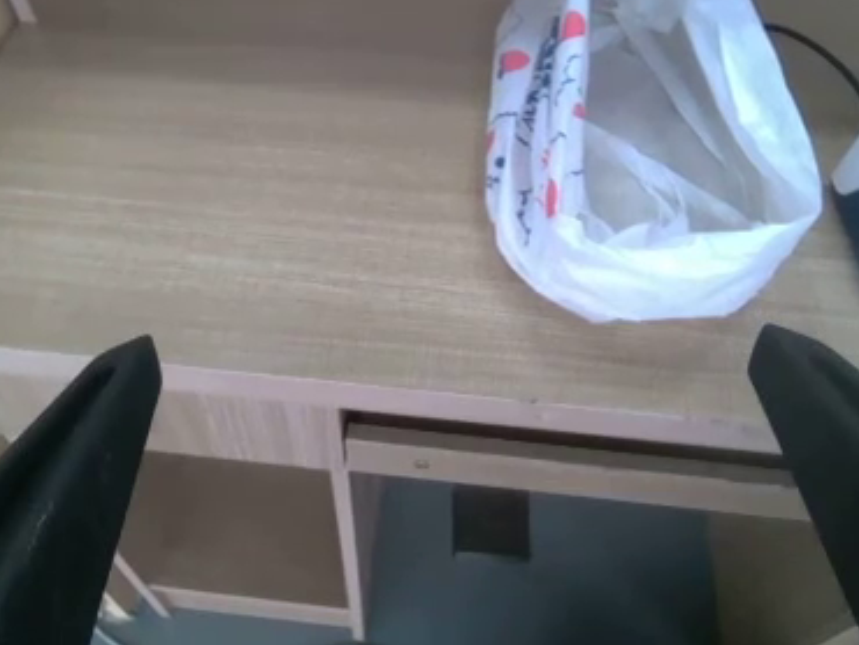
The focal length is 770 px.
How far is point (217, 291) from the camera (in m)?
0.478
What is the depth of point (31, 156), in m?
0.543
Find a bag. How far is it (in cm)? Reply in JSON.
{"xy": [651, 179], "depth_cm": 53.0}
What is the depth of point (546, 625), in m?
1.077
